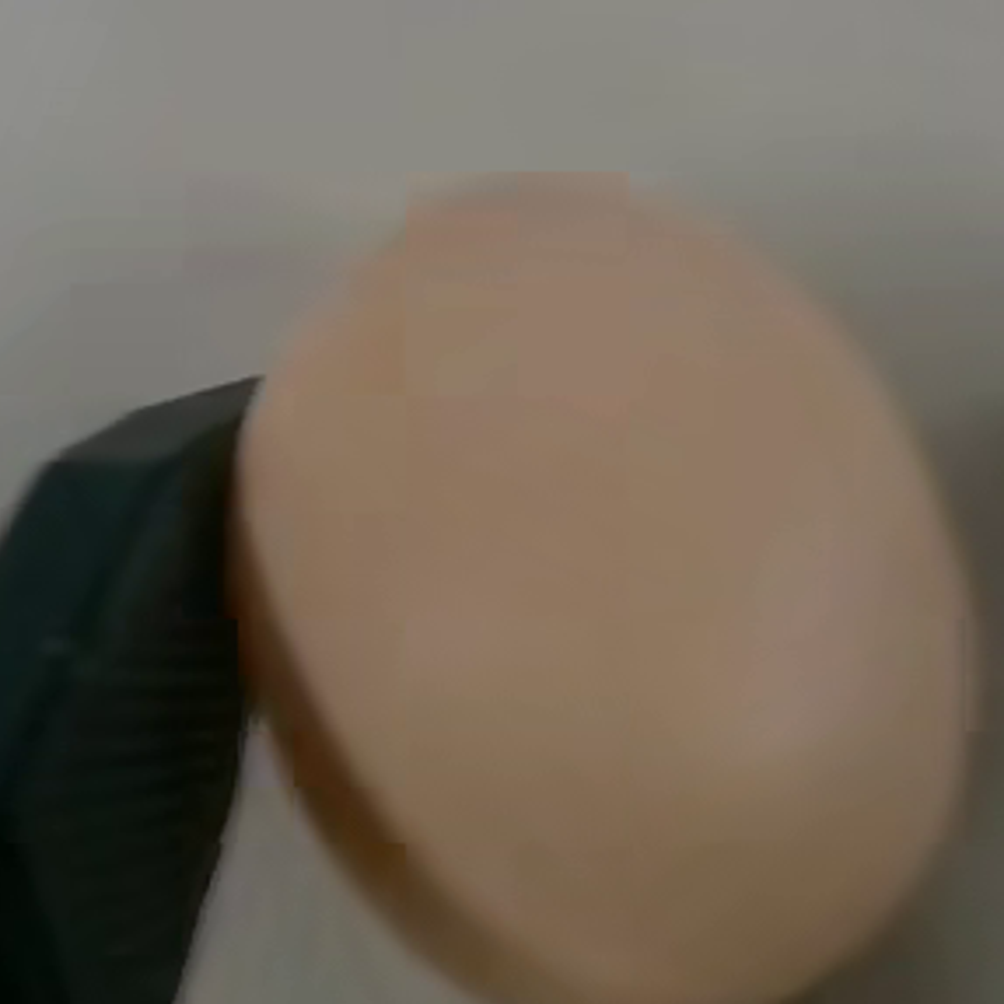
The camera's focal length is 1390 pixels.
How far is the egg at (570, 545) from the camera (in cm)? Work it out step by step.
True size ≈ 5.0 cm
Edges: (408, 220), (793, 990)
Size in pixels = √((793 − 408)² + (990 − 220)²) = 861 px
Distance from the camera = focal length × true size ÷ size in pixels = 1390 × 5.0 ÷ 861 = 8.1 cm
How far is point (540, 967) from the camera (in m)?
0.07
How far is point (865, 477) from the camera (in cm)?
8.0
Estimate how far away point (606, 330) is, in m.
0.08
